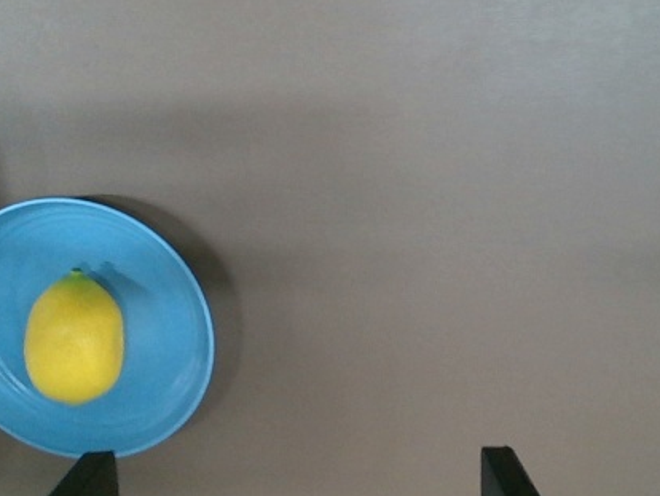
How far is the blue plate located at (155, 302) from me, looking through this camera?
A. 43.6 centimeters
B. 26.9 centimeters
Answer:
A
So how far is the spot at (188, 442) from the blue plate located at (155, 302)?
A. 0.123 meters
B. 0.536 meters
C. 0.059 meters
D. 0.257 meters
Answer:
A
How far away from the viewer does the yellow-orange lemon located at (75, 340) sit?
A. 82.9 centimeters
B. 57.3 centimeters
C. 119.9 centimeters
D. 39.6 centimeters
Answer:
D
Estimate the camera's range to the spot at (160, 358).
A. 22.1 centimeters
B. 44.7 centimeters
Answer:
B
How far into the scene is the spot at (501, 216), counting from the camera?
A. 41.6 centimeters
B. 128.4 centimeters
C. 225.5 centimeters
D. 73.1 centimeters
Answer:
A
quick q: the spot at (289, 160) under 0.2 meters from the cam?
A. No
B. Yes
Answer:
A
